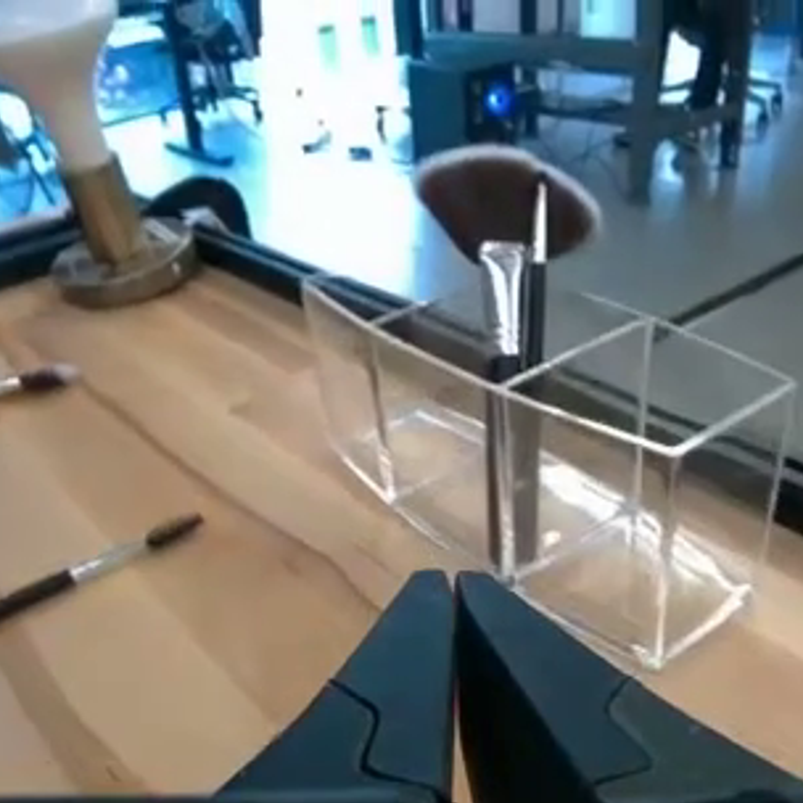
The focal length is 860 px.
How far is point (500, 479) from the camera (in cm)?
28.3
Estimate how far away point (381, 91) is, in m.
4.22
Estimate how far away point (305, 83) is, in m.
4.59
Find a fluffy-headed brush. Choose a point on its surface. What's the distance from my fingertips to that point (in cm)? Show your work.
Where the fingertips would meet: pixel (466, 616), depth ~ 10.9 cm
Fluffy-headed brush: pixel (474, 196), depth ~ 31.0 cm
Ahead = object depth - fingertip depth = 31.0 - 10.9 = 20.1 cm
Right of the fingertips ~ 2.2 cm
Down from the fingertips ~ -11.7 cm
Distance = sqrt(ahead**2 + right**2 + down**2) = sqrt(20.1**2 + 2.2**2 + (-11.7)**2) = 23.4 cm
